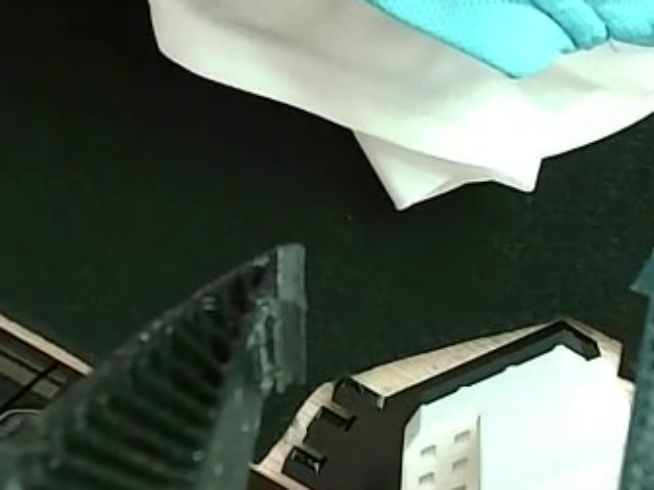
1. Say the depth of the spot at pixel 362,114. (Unit: centimeters) A rough figure will do. Don't use digits.
Twenty centimetres.
2. Give an estimate of the distance between the spot at pixel 362,114 and the white fixture at 502,481. (Unit: centimeters) A rough figure will do. Don't use digits.
Nine centimetres.
3. camera to the white shirt at 358,71 distance pls
(Unit: centimeters) A rough figure will do. Don't use digits.
Nineteen centimetres.
4. Nearer to camera: the white fixture at 502,481, or the spot at pixel 104,303?
The white fixture at 502,481.
5. Compute the depth of the spot at pixel 94,122 in camera coordinates. (Unit: centimeters) A rough figure will do. Don't use digits.
Twenty-four centimetres.
6. How far apart are the white shirt at 358,71 and the spot at pixel 584,461 in real space, point to point? (Unit: centimeters) A rough figure will do. Don't use digits.
Ten centimetres.
7. is the camera less than 15 centimetres away from the spot at pixel 584,461
(yes/no)
No.
8. Looking at this photo, what's the depth of the spot at pixel 205,69? (Unit: centimeters) A rough figure will do. Don't use digits.
Twenty centimetres.
